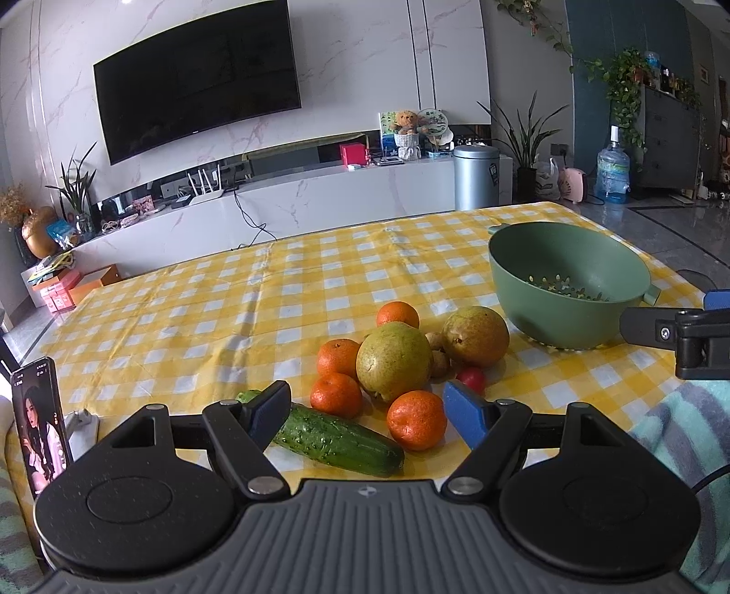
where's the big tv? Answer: on the marble-look wall
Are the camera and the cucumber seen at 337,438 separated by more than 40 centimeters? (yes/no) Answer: No
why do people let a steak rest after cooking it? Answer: resting helps the meat hold on to its juices when you cut it.
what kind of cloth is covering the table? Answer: it's a yellow and white checkered tablecloth.
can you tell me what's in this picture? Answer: a robot gripper is in front of a table with some fruit, a green cucumber and a green basin on it, with a living room and a big tv behind.
